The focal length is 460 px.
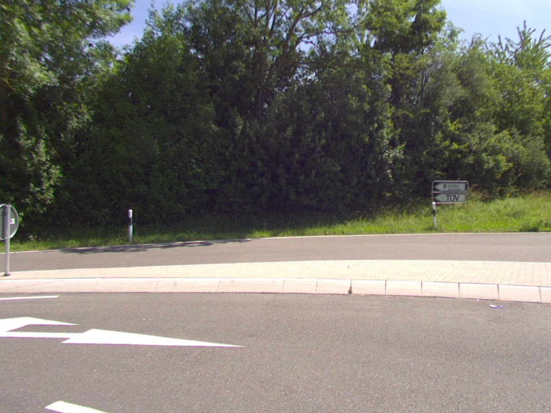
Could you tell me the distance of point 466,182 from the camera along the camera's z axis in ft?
61.8

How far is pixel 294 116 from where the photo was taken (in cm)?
1792

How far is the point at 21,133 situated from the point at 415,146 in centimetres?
1551

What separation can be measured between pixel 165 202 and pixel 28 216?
4581 mm

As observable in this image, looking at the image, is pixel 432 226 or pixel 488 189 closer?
pixel 432 226

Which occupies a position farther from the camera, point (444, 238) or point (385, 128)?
point (385, 128)

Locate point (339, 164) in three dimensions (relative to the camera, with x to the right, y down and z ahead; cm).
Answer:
(264, -164, 1840)

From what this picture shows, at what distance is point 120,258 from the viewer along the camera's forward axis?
1136 centimetres

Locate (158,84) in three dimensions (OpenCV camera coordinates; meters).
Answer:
(-4.51, -4.59, 17.76)

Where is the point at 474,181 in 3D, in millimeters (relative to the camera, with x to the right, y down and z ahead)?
(9165, -1116, 20373)

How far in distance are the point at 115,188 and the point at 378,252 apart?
1032 centimetres

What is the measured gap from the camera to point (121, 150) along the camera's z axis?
16887 millimetres

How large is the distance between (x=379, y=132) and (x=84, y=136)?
11466 millimetres

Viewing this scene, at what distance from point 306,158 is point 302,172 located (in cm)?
59

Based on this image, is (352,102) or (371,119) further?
(371,119)

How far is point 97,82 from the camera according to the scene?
18677mm

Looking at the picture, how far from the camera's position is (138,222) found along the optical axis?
57.7 ft

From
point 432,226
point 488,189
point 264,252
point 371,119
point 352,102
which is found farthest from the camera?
point 488,189

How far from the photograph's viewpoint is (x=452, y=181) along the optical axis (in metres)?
20.4

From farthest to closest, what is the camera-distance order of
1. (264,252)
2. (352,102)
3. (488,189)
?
(488,189) → (352,102) → (264,252)

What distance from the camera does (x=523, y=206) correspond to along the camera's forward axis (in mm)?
18842

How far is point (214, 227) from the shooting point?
17732 mm

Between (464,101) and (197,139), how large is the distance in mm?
12784
